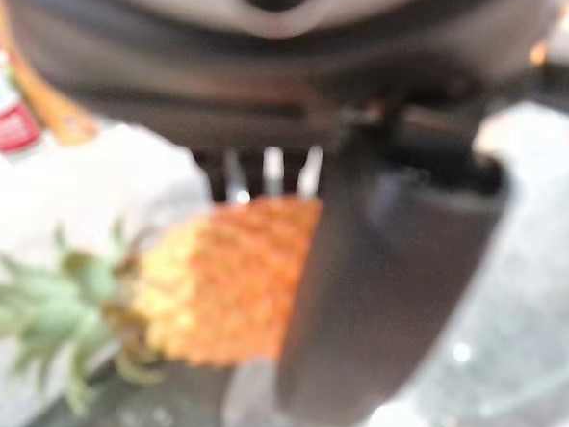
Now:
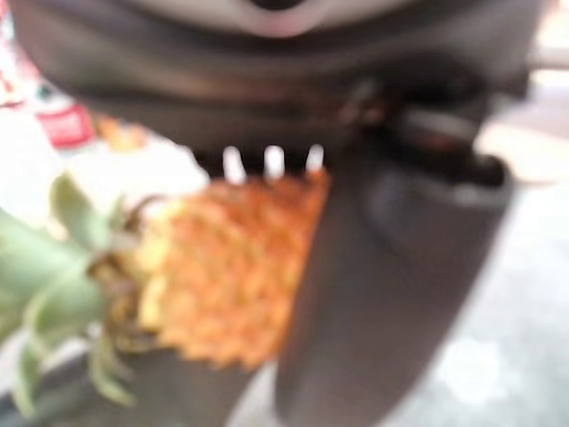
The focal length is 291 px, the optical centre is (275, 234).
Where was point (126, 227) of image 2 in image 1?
[136, 270]
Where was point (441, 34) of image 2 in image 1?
on the gripper
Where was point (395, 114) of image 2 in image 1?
on the gripper
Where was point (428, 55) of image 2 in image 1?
on the gripper
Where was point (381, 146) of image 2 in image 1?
on the gripper
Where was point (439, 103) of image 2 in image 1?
on the gripper
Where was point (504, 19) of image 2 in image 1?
on the gripper
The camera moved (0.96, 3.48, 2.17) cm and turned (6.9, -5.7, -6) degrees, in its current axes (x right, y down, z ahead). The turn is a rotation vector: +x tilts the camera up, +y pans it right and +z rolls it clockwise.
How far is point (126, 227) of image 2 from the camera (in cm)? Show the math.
Same point in image 1: (136, 270)
Lens distortion: small
With the camera's turn undone = (136, 270) rotated by (-6.9, 5.7, 6) degrees = (163, 291)
Disparity in y = 291 - 227 = 64 px
Pixels from centre = 291 - 234 = 57 px
Depth = (focal length × move down - pixels from centre × move ahead) / disparity = (291 × 3.48 - 57 × 2.17) / 64 = (1012.68 - 123.69) / 64 = 888.99 / 64 = 13.9 cm
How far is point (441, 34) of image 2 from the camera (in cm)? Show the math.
Same point in image 1: it moves with the camera, so can't triangulate
Estimated depth ≈ 4.3 cm
